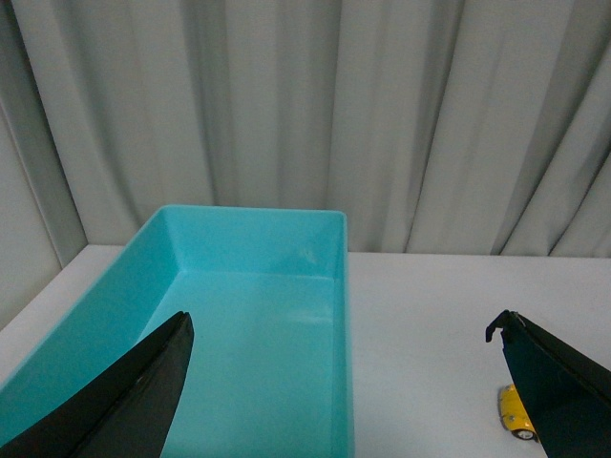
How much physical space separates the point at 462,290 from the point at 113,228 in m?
0.51

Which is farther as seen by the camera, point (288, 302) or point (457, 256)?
point (457, 256)

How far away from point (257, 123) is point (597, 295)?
20.11 inches

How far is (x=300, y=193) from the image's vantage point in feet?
1.76

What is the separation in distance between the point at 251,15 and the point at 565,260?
0.57 metres

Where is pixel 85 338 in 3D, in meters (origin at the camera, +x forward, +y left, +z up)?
(0.334, 0.194, -0.092)

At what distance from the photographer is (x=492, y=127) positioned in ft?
1.49

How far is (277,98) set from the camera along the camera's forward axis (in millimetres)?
456

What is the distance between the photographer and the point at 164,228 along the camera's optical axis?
49.2 cm

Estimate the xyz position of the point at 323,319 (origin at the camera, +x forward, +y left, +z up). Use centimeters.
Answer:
(46.1, -2.2, -10.2)

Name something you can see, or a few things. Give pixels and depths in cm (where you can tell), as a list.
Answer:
- toy (515, 413)
- turquoise bin (240, 334): 43.7 cm

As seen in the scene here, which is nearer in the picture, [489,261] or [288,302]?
[288,302]

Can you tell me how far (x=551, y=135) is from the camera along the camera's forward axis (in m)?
0.47

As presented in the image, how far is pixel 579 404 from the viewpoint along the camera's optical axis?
0.07 metres

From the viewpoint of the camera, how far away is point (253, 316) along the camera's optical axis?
0.46 meters

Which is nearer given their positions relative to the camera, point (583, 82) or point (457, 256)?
point (583, 82)

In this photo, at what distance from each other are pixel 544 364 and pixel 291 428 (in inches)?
11.87

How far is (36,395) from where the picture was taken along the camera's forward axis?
279mm
